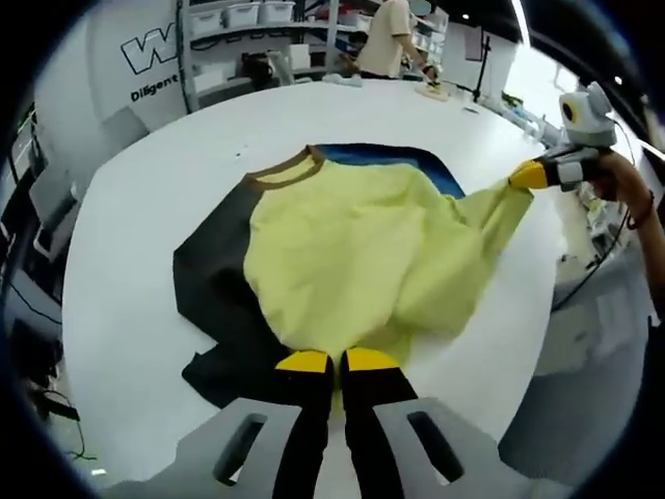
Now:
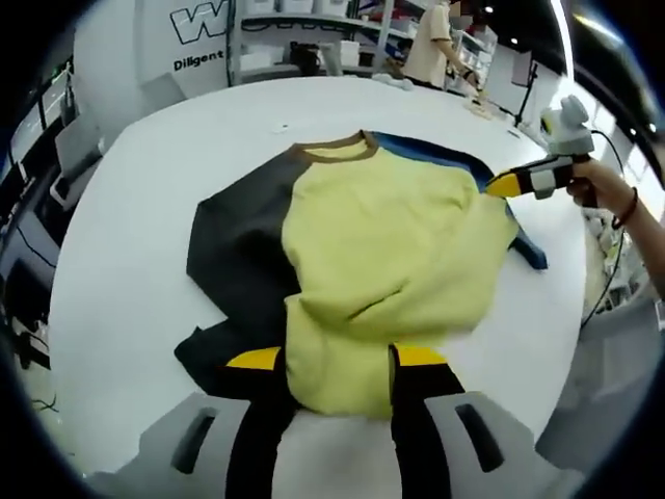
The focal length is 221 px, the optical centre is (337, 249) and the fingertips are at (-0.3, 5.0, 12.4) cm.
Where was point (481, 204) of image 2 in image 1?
[427, 198]
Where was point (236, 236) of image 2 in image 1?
[209, 275]
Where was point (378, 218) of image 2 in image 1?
[326, 234]
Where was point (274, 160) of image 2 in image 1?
[231, 194]
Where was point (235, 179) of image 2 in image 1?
[201, 219]
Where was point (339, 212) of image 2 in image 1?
[290, 236]
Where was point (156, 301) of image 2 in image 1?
[158, 339]
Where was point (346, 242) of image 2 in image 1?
[299, 263]
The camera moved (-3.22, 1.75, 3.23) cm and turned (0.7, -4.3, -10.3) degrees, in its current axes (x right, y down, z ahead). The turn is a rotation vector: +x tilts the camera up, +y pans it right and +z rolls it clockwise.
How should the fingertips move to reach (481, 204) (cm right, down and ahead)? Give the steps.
In image 1: (427, 198)
Lens distortion: too large to triangulate
Depth ≈ 24.3 cm
Right of the camera ≈ 19.1 cm
Down from the camera ≈ -6.0 cm
From the fingertips = (right, down, depth) − fingertips = (19.1, -6.0, 24.3) − (-0.3, 5.0, 12.4) = (19.4, -11.0, 11.9) cm
If I closed now, would that point be between the fingertips? no
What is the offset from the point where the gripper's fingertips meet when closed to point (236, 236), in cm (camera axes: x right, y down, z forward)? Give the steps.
In image 1: (209, 275)
Lens distortion: noticeable, but triangulation still works here
Corrected for the turn = (209, 275) rotated by (-0.7, 4.3, 10.3) degrees = (227, 256)
Shift in y = 256 − 236 = 20 px
Pixels from centre = 256 − 249 = 7 px
Depth = (focal length × move down − pixels from centre × move ahead) / shift = (221 × 1.75 − 7 × 3.23) / 20 = (386.75 − 22.61) / 20 = 364.14 / 20 = 18.2 cm
Right of the camera ≈ -9.0 cm
Down from the camera ≈ -1.1 cm
From the fingertips = (right, down, depth) − fingertips = (-9.0, -1.1, 18.2) − (-0.3, 5.0, 12.4) = (-8.7, -6.1, 5.8) cm
If I closed now, would that point be between the fingertips? no
